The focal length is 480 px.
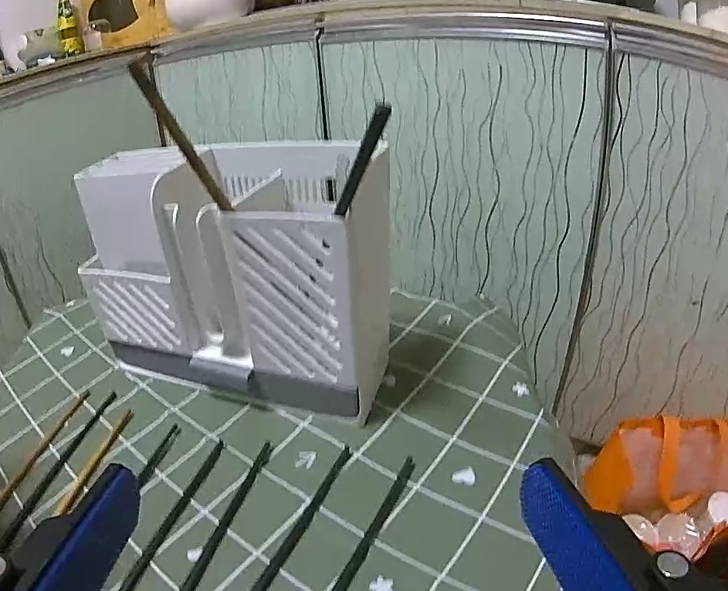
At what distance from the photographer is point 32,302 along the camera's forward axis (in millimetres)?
778

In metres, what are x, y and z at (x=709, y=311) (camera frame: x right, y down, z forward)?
(0.486, 0.009, 0.537)

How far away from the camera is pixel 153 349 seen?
359mm

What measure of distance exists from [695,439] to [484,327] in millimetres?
378

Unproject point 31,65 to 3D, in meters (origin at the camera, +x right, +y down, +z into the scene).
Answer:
(-0.932, -0.700, 1.005)

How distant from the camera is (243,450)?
1.028ft

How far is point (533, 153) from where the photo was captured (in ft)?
1.987

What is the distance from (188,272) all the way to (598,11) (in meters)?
0.564

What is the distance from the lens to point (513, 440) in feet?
1.032

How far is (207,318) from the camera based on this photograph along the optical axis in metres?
0.327

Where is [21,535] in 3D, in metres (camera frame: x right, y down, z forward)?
(-0.237, 0.163, 0.235)

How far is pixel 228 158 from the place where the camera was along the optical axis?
13.17 inches

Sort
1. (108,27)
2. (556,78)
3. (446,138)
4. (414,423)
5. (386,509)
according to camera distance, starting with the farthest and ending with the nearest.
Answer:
1. (108,27)
2. (446,138)
3. (556,78)
4. (414,423)
5. (386,509)

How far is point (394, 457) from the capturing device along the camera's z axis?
309mm

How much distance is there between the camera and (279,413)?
346 millimetres

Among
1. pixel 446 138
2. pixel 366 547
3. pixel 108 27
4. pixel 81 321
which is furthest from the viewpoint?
pixel 108 27

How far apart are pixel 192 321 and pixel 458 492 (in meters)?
0.223

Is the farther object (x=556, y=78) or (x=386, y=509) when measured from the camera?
(x=556, y=78)

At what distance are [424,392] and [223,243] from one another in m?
0.190

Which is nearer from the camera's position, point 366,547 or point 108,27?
point 366,547

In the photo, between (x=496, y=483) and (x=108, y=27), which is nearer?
(x=496, y=483)

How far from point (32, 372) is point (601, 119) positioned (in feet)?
2.358

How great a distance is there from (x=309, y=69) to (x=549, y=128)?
0.389 m
